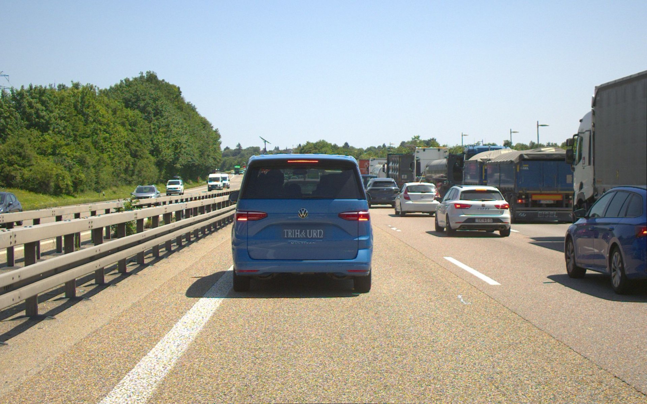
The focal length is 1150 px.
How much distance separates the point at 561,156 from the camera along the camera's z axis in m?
42.2

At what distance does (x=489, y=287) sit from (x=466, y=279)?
54.4 inches

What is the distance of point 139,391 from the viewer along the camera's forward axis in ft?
27.9

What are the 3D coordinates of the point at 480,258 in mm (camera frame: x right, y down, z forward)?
(3255, 1227, 23672)

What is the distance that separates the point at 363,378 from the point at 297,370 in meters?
0.65

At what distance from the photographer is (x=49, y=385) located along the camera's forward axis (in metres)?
8.71

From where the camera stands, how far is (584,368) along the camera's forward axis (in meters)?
9.62

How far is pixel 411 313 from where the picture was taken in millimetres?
13578

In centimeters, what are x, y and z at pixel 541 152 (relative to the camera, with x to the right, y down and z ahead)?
(827, -172, 4344)

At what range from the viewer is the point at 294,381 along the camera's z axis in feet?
29.2

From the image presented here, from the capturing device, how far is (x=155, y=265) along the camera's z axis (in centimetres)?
2112

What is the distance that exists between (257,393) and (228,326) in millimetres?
3834

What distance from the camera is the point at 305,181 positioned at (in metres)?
14.6

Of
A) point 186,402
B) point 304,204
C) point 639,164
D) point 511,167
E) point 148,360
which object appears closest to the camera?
point 186,402

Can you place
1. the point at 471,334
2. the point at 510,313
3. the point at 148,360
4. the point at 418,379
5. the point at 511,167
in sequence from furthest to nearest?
1. the point at 511,167
2. the point at 510,313
3. the point at 471,334
4. the point at 148,360
5. the point at 418,379

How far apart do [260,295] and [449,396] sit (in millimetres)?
7393

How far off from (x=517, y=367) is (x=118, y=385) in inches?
129

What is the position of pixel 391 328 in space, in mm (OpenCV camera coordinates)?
(741, 1367, 12168)

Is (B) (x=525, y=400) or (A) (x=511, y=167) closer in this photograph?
(B) (x=525, y=400)

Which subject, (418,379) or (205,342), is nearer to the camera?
(418,379)

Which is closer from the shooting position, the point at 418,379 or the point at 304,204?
the point at 418,379

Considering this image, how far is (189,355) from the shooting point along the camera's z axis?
10329 mm

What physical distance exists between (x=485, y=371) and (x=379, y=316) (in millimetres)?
3852
